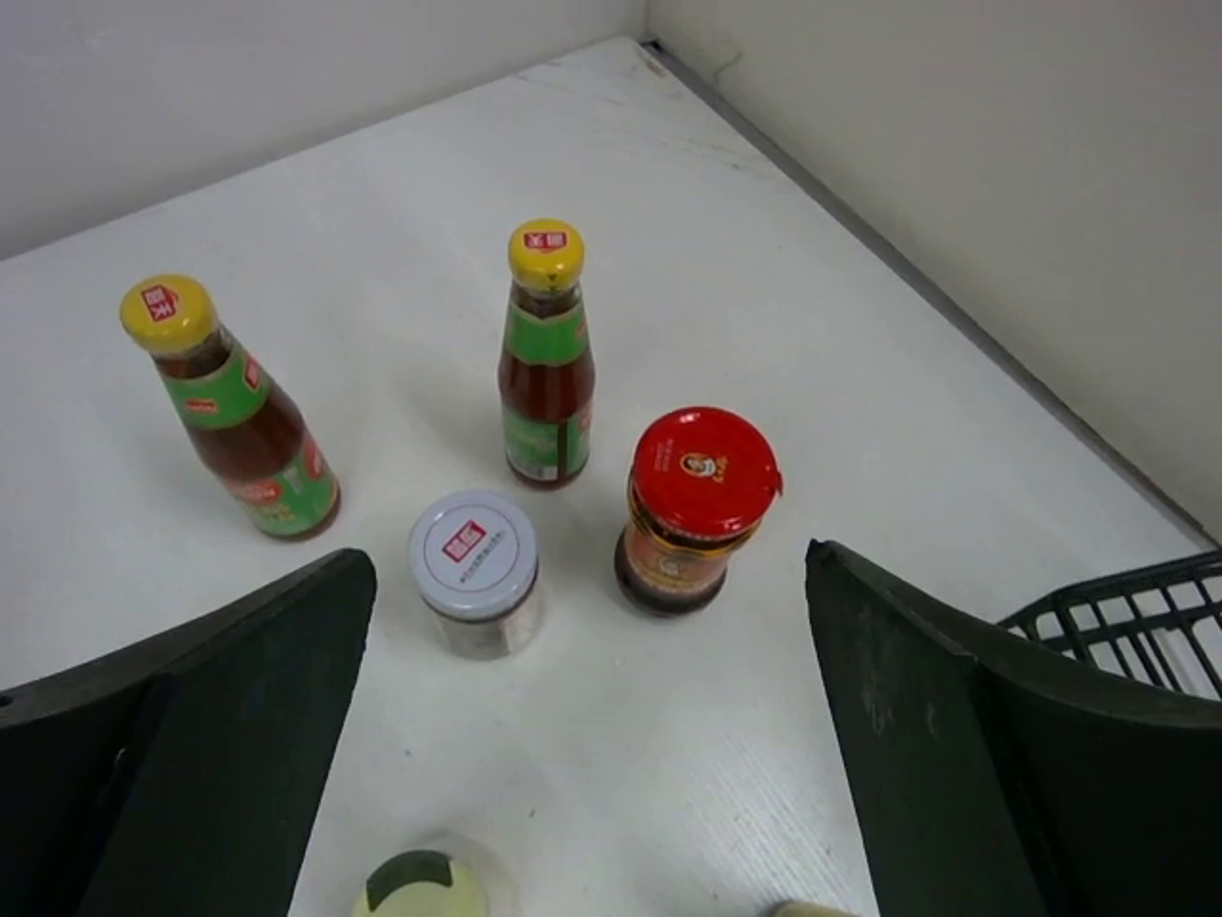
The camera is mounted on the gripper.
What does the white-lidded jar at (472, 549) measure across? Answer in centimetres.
5.5
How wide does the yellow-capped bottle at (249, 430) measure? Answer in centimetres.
4.7
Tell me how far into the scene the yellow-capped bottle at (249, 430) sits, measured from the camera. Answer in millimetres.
349
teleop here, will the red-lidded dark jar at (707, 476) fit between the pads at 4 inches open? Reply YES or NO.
YES
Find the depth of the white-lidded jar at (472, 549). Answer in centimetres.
35.4
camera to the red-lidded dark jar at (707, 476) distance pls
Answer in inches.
13.2
